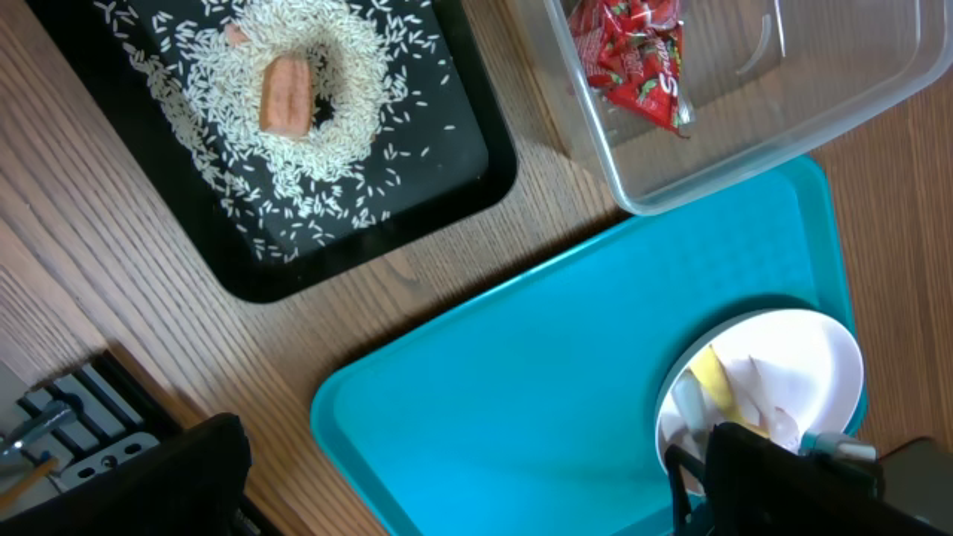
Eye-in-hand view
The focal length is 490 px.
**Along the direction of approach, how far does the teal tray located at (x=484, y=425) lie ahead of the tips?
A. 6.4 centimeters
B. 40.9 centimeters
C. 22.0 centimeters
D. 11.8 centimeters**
C.

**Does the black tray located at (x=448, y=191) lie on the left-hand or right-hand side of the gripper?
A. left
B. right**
A.

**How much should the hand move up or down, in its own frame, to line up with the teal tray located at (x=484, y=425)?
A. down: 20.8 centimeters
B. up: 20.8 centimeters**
A.

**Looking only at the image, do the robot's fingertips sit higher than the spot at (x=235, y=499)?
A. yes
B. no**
A.

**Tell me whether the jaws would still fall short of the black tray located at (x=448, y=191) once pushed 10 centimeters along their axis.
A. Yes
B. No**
A.

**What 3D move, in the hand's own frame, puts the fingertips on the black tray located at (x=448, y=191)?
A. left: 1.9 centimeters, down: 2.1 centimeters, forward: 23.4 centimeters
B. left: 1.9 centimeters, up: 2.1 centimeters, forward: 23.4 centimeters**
A.

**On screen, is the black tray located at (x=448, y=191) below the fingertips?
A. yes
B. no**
B.

